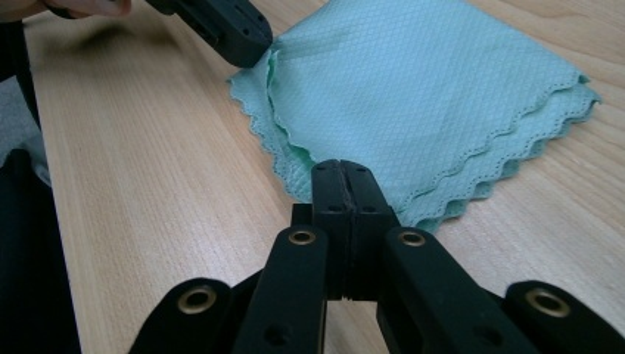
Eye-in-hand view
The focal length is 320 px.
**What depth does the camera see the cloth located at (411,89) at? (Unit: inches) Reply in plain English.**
The camera sees the cloth located at (411,89) at a depth of 6.0 in.

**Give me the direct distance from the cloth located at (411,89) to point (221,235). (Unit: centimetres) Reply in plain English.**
distance from the cloth located at (411,89) to point (221,235) is roughly 10.9 cm

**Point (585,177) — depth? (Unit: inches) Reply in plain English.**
The distance between the lens and point (585,177) is 4.7 in.

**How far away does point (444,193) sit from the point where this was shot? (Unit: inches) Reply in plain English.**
The distance between the lens and point (444,193) is 4.9 in.

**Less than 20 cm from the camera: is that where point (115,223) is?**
Yes

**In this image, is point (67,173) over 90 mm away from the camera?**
Yes

